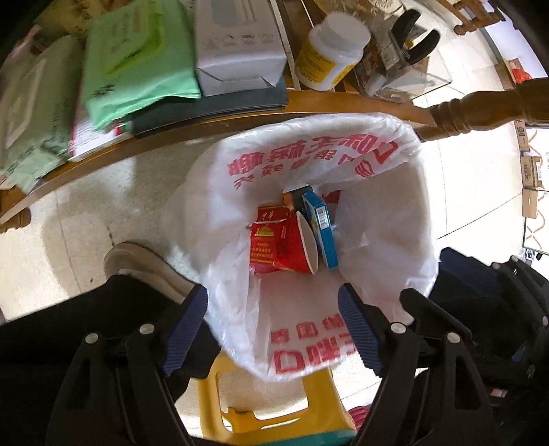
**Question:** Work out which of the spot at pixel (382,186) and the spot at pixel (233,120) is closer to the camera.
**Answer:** The spot at pixel (233,120).

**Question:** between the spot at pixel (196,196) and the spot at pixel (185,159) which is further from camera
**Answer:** The spot at pixel (185,159).

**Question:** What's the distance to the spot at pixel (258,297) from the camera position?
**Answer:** 27.6 cm.

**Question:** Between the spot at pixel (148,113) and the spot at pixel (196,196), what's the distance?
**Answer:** 10.3 cm.

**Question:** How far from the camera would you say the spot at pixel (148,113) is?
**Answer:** 14.4 cm.

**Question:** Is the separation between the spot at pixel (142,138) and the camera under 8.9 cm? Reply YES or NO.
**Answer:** NO.

